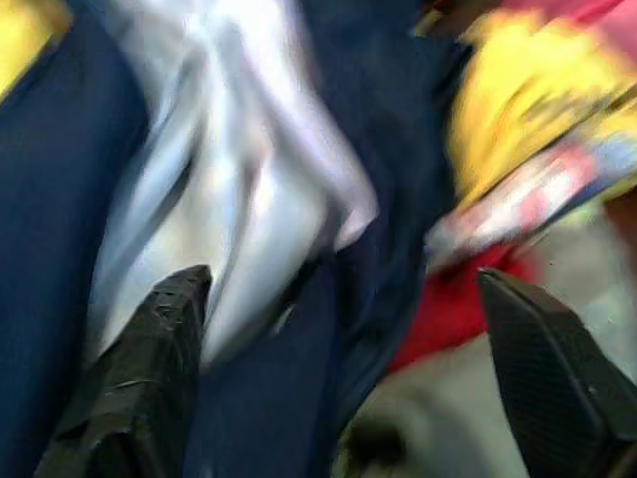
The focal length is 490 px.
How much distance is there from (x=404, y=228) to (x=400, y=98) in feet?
0.192

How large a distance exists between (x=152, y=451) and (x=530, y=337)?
2.61 inches

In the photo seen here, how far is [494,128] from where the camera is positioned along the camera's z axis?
0.216 metres

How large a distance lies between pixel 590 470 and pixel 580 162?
0.169 m

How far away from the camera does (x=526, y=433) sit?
0.299 feet

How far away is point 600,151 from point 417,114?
8.0cm

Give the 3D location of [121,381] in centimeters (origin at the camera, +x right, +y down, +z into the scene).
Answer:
(-3.0, 2.1, 7.3)

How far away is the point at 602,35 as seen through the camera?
0.287 metres

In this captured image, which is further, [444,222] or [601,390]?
[444,222]

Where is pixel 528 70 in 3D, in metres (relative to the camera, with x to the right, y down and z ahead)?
(0.099, -0.079, 0.231)

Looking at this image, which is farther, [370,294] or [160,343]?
[370,294]

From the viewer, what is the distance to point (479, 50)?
239 millimetres

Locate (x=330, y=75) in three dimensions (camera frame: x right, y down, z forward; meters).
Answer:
(0.005, -0.065, 0.192)

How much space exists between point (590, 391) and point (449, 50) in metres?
0.203

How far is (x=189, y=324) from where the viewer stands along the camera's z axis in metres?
0.091

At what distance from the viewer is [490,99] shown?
0.221 metres

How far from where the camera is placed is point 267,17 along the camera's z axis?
0.581 feet

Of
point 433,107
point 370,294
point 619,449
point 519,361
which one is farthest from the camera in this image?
point 433,107

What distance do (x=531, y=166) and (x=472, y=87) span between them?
45 millimetres

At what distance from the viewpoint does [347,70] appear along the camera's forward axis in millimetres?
200

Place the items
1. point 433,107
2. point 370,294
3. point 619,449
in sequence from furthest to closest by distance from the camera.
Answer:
point 433,107 → point 370,294 → point 619,449

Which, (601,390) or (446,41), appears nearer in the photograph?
(601,390)

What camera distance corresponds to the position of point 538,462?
87mm
